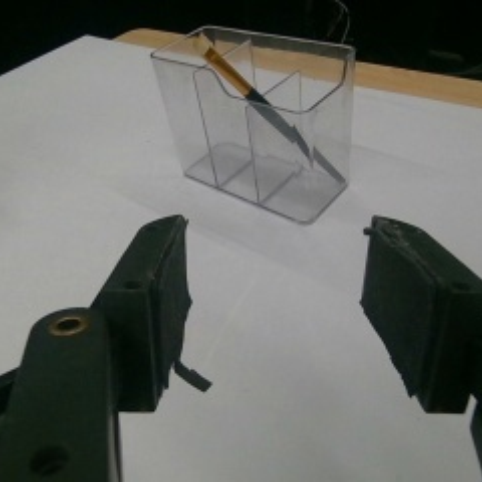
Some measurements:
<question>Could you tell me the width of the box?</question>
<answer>13.2 cm</answer>
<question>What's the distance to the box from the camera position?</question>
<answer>27.6 cm</answer>
